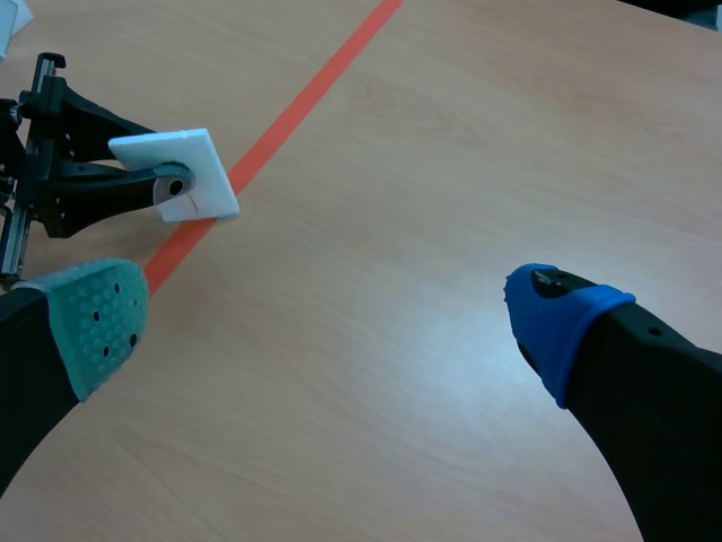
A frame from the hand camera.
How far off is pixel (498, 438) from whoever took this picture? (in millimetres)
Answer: Around 268 mm.
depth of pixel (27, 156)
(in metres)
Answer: Around 0.237 m.
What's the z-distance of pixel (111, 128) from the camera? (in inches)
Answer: 10.9 in.
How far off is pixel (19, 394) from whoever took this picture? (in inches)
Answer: Maybe 2.9 in.
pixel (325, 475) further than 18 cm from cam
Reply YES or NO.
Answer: YES
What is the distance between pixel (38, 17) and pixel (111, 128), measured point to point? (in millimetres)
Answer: I get 290 mm.
